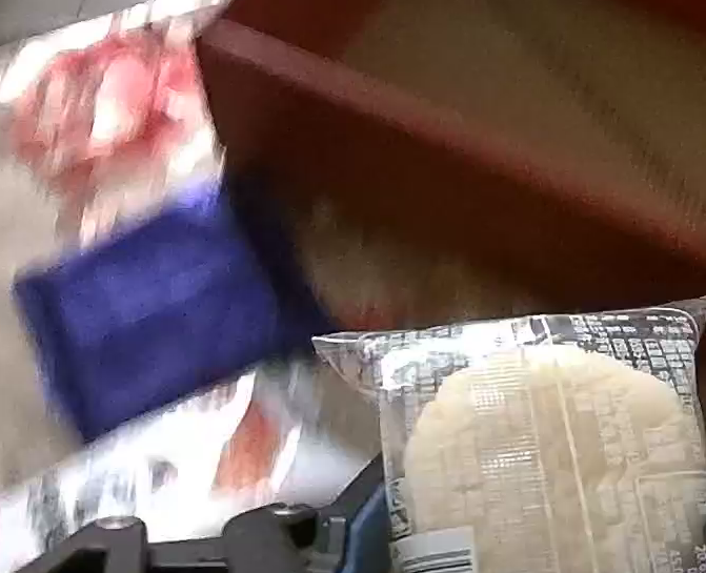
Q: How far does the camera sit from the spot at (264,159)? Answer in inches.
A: 10.9 inches
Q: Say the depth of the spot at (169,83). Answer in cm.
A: 31.8 centimetres
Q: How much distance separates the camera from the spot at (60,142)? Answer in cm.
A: 30.4 centimetres
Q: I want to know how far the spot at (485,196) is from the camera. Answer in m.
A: 0.234 metres
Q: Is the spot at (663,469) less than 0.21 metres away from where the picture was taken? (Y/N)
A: Y
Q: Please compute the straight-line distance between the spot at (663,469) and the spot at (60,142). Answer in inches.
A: 10.5 inches
